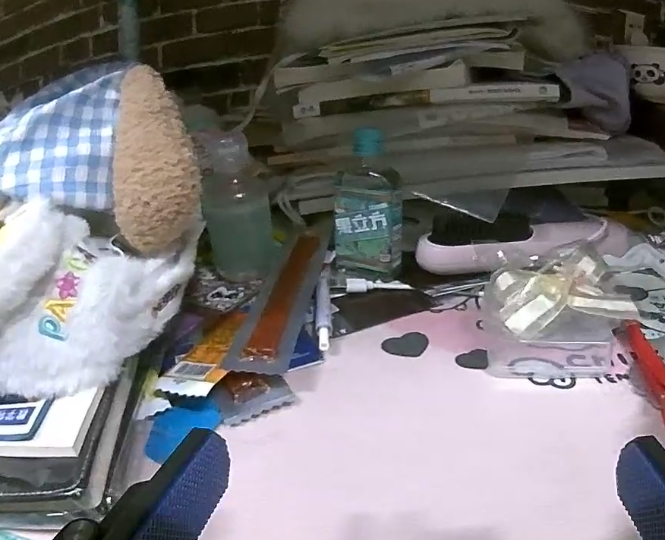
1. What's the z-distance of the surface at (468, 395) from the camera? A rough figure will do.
23 cm
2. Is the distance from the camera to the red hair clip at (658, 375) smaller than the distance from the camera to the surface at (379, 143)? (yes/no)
Yes
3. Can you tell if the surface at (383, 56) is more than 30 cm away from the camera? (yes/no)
Yes
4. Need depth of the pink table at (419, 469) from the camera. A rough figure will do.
19 cm
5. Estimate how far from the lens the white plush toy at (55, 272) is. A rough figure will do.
19 cm
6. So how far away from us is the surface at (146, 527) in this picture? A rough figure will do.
7 cm
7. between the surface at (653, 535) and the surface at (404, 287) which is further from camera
The surface at (404, 287)
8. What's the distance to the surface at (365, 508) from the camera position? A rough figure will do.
18 cm
